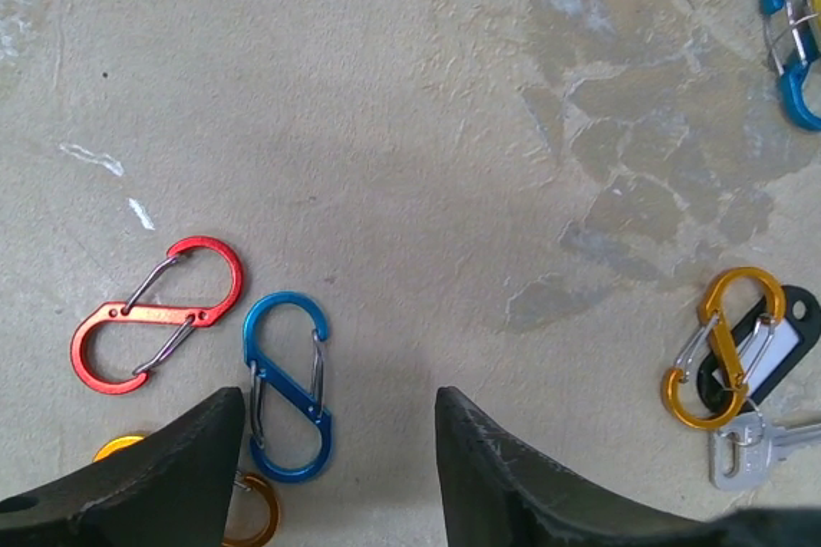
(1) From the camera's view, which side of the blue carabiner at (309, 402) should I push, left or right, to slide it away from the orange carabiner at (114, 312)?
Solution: left
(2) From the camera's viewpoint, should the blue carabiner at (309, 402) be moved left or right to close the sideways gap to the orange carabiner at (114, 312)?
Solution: left
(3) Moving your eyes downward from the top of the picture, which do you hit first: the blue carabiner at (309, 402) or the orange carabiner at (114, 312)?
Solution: the orange carabiner
